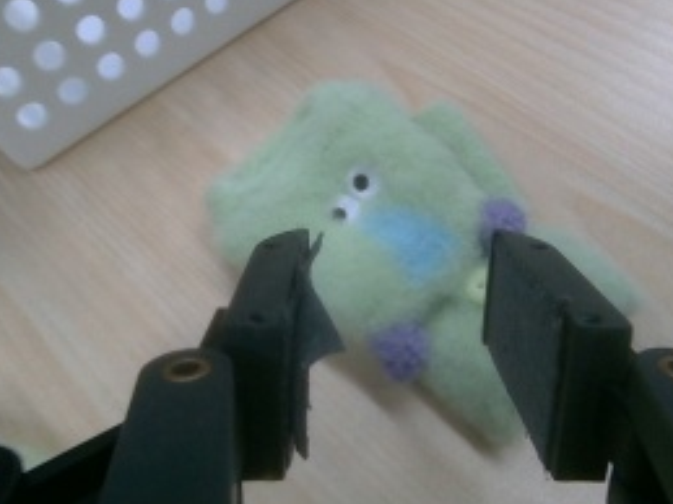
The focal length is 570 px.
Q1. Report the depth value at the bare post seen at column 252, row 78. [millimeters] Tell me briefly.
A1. The camera can't see the bare post from here.

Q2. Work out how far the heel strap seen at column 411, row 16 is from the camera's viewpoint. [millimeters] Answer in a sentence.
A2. I don't see the heel strap anywhere in the frame.

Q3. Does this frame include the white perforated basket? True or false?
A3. true

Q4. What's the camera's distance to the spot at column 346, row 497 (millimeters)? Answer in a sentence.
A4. Seen from the camera, the spot at column 346, row 497 lies at a depth of 143 mm.

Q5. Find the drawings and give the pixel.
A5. I can't find the drawings in this picture.

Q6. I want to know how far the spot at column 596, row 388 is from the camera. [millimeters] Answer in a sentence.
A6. The spot at column 596, row 388 lies at roughly 71 mm from the camera.

